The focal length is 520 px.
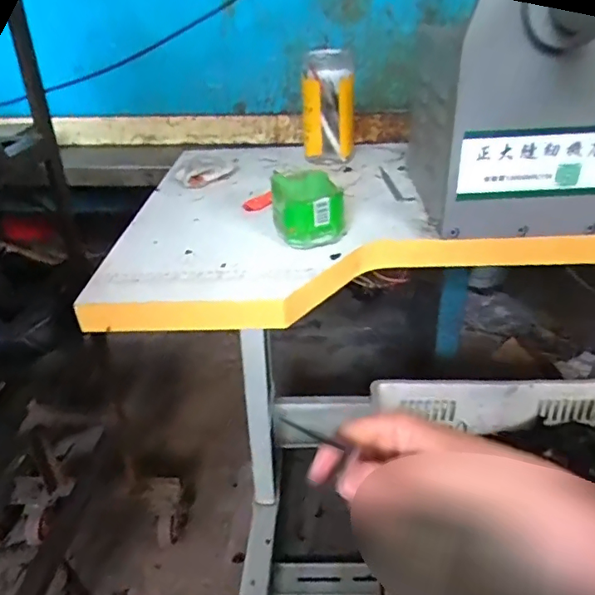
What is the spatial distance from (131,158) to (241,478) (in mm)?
788

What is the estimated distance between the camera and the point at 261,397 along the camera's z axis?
1007 millimetres

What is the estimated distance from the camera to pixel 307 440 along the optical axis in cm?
115.2

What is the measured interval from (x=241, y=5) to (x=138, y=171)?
38.8 centimetres

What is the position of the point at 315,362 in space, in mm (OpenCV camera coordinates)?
(61, 223, 1788)

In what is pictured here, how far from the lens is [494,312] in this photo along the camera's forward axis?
174.8 cm

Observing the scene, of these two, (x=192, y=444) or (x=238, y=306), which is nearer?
(x=238, y=306)

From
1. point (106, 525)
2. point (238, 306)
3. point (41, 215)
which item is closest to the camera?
point (238, 306)

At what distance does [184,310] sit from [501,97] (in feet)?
1.176

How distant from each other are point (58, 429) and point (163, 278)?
59.0 cm

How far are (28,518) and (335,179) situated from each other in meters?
0.939

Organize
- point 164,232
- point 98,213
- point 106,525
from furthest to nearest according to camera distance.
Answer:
point 98,213 → point 106,525 → point 164,232

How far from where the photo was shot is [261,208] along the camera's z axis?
2.386 ft

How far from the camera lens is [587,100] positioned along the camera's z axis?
1.477ft

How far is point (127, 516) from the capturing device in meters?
1.056

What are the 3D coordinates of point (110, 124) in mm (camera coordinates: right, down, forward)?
(-441, -407, 1230)

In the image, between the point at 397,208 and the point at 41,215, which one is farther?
the point at 41,215

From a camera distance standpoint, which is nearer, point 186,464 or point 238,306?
point 238,306

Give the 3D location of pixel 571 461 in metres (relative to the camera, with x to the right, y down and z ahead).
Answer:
(0.547, 0.328, 1.046)

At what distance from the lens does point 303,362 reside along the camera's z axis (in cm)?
179.6

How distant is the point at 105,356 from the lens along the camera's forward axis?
1.200 metres

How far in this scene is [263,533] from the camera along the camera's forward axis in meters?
1.078
